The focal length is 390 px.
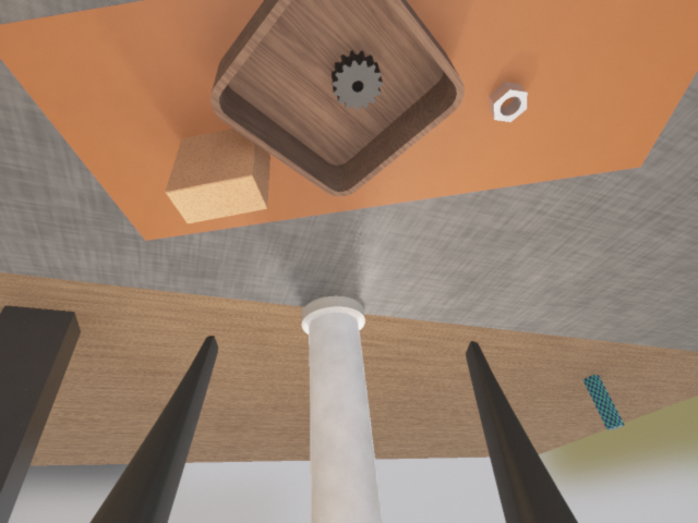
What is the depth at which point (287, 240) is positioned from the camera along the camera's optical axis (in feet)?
1.411

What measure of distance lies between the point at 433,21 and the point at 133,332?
2.062 meters

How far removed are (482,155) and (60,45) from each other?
339 millimetres

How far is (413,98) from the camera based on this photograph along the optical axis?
0.310 m

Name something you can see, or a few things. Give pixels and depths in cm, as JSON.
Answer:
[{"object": "nut", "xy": [513, 106], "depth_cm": 32.1}, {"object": "box", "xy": [218, 177], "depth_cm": 28.0}, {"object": "gear", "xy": [353, 72], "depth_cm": 27.3}, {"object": "tray", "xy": [301, 87], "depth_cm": 29.5}]

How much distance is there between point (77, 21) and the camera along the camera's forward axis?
250mm

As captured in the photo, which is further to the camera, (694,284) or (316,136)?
(694,284)

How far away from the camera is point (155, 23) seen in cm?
25.5

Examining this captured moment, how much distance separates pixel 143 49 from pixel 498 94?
0.265 metres

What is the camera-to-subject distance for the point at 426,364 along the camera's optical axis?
255.8 cm

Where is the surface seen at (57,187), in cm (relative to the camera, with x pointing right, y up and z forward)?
(-26.3, 6.6, 34.8)

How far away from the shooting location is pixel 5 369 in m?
1.505

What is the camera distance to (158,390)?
2.484 metres

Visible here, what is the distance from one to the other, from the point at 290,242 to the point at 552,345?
2.565 m

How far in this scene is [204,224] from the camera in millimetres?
400

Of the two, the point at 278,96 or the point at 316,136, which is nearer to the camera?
the point at 278,96

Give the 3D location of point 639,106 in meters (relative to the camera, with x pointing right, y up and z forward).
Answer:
(0.254, 0.136, 0.338)

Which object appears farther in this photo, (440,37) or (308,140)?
(308,140)
